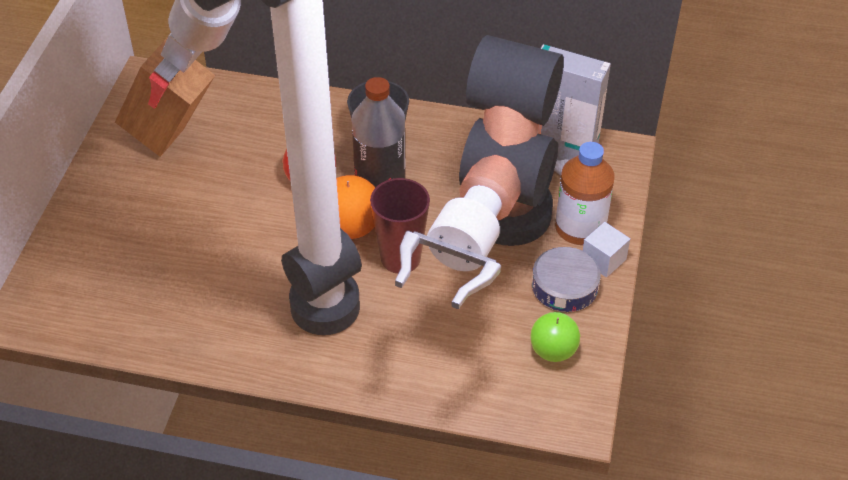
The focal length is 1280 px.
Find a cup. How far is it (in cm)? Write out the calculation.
Location: (399, 206)
Edge pixels: (375, 229), (426, 220)
Size in the image = √((426 - 375)² + (229 - 220)²) = 52 px
Physical size ≈ 6.6 cm
Depth = focal length × physical size / size in the image = 1280 × 6.6 / 52 = 162.5 cm
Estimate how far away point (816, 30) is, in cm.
314.4
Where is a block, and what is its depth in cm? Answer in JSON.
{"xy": [169, 106], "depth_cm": 165.6}
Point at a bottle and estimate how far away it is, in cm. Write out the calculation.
Location: (584, 194)
Edge pixels: (559, 189), (610, 197)
Size in the image = √((610 - 559)² + (197 - 189)²) = 52 px
Physical size ≈ 6.6 cm
Depth = focal length × physical size / size in the image = 1280 × 6.6 / 52 = 162.5 cm
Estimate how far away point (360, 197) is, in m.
1.640
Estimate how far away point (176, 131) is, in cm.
171.7
